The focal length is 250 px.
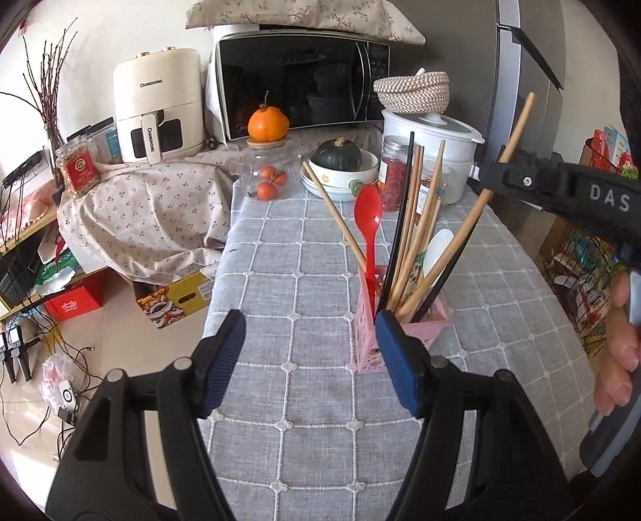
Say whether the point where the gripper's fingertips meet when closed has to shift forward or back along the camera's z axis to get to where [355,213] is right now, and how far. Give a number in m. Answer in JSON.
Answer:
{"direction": "forward", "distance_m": 0.081}

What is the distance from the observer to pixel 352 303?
0.316 m

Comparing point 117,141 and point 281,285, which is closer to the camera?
point 281,285

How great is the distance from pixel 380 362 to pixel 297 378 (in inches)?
3.56

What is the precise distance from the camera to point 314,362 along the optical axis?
0.840 feet

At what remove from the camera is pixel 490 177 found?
0.380 feet

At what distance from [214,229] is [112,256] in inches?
11.28

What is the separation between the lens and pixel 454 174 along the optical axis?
422 millimetres

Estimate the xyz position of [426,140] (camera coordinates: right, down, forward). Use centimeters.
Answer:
(21.9, -21.0, 39.1)

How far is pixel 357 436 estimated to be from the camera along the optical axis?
0.189 m

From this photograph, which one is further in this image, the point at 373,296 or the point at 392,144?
the point at 392,144

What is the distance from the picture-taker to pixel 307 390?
0.231m

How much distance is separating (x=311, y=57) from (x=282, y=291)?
0.507 meters

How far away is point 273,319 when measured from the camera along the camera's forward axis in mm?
299

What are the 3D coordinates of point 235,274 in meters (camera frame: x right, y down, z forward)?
(-0.110, 0.033, 0.353)

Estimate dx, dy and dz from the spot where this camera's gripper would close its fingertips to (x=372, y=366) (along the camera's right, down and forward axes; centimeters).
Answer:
(6.6, 8.4, 10.2)

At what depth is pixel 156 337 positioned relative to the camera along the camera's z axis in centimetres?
59.1

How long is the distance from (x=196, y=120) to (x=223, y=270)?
1.300 ft

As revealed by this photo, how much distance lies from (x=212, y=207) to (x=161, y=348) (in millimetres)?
422

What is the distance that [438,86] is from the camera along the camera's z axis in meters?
0.353

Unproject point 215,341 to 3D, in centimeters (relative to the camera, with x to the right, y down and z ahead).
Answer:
(-3.6, 3.5, 8.6)

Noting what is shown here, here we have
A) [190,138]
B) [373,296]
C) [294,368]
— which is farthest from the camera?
[190,138]

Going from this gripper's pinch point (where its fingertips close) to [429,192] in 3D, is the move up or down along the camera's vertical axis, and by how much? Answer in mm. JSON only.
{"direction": "up", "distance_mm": 88}

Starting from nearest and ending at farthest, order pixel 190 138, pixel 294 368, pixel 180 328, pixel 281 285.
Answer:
1. pixel 294 368
2. pixel 281 285
3. pixel 190 138
4. pixel 180 328

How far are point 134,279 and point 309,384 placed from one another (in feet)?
1.812

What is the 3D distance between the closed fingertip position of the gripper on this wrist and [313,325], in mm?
172

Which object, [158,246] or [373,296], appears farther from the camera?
[158,246]
